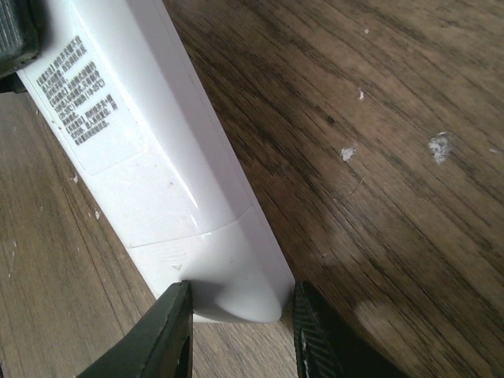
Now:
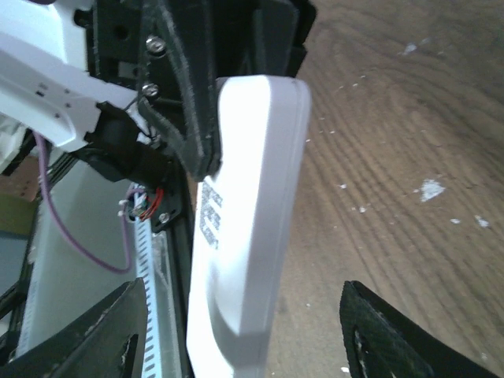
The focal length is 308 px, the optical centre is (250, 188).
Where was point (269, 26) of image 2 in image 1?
moved
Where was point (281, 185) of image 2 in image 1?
moved
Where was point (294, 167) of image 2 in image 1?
moved
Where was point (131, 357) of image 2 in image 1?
on the gripper
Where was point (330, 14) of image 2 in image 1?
out of view
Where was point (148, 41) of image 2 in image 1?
out of view
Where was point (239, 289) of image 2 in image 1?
moved
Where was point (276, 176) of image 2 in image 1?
moved
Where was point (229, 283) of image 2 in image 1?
moved
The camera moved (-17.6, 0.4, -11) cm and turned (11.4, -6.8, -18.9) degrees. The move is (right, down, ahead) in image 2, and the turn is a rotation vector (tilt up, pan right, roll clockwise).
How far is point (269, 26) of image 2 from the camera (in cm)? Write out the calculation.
In image 1: it moved, so can't triangulate
Estimated depth ≈ 12.0 cm
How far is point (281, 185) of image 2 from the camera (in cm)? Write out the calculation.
In image 1: it moved, so can't triangulate
Estimated depth ≈ 8.4 cm
